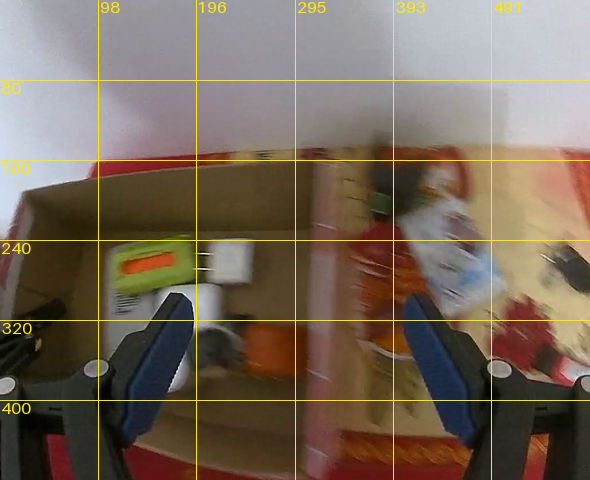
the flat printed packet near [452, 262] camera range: 22.6 centimetres
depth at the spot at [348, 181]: 27.0 centimetres
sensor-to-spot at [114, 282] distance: 24.4 centimetres
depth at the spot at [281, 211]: 23.1 centimetres
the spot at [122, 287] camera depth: 24.2 centimetres
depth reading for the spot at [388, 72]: 21.6 centimetres
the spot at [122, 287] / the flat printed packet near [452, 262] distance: 24.0 centimetres
